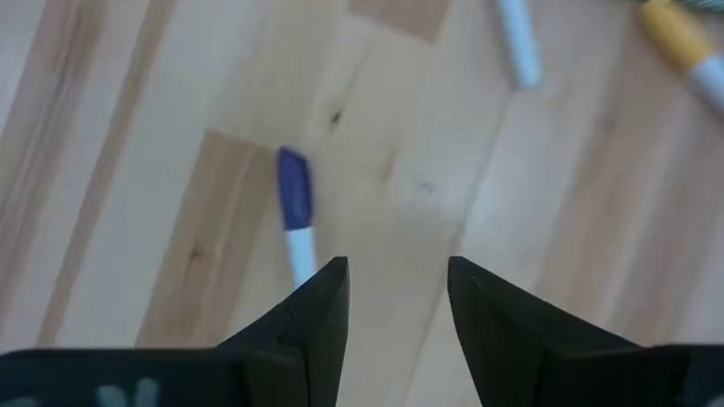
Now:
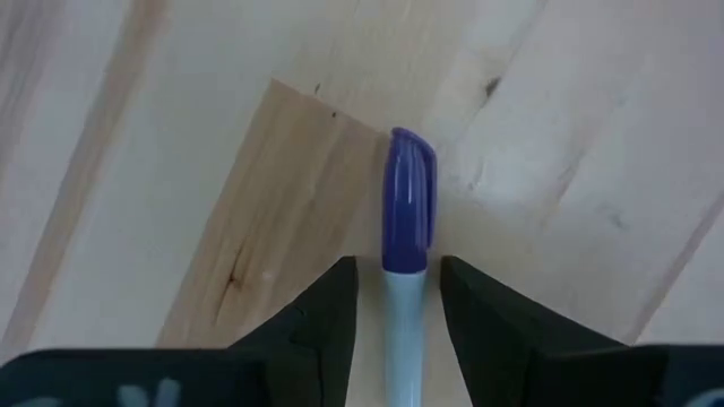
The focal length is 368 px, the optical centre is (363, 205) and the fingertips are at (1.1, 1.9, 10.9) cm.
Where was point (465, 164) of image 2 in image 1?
[327, 168]
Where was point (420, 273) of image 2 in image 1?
[306, 229]
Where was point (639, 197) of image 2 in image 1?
[434, 172]
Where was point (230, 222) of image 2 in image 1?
[190, 219]
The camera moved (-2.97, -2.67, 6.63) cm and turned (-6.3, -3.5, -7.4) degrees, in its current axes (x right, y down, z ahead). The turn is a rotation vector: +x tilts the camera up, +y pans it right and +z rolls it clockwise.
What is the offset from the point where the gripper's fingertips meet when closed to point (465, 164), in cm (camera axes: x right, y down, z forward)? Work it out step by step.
Match in image 1: (327, 168)
Lens distortion: small
Corrected for the turn = (327, 168) rotated by (6.3, 3.5, 7.4) degrees = (357, 124)
Disparity in x = 357 - 465 = -108 px
Pixels from centre = 357 - 363 = -6 px
Depth = (focal length * move right - pixels from centre * move ahead) / disparity = (368 * (-2.97) - (-6) * 6.63) / (-108) = (-1092.96 - (-39.78)) / (-108) = -1053.18 / (-108) = 9.8 cm
Right of the camera = (x - centre x) * depth / focal length = (465 - 363) * 9.8 / 368 = 2.7 cm
Down from the camera = (y - centre y) * depth / focal length = (164 - 205) * 9.8 / 368 = -1.1 cm
From the fingertips = (right, down, depth) - fingertips = (2.7, -1.1, 9.8) - (1.1, 1.9, 10.9) = (1.6, -3.0, -1.1) cm
Between the fingers? no
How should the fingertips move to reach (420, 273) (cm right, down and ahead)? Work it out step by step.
Match in image 1: (306, 229)
Lens distortion: small
Corrected for the turn = (306, 229) rotated by (6.3, 3.5, 7.4) degrees = (329, 183)
Disparity in x = 329 - 420 = -91 px
Pixels from centre = 329 - 363 = -34 px
Depth = (focal length * move right - pixels from centre * move ahead) / disparity = (368 * (-2.97) - (-34) * 6.63) / (-91) = (-1092.96 - (-225.42)) / (-91) = -867.54 / (-91) = 9.5 cm
Right of the camera = (x - centre x) * depth / focal length = (420 - 363) * 9.5 / 368 = 1.5 cm
Down from the camera = (y - centre y) * depth / focal length = (273 - 205) * 9.5 / 368 = 1.8 cm
From the fingertips = (right, down, depth) - fingertips = (1.5, 1.8, 9.5) - (1.1, 1.9, 10.9) = (0.4, -0.1, -1.4) cm
Between the fingers? yes
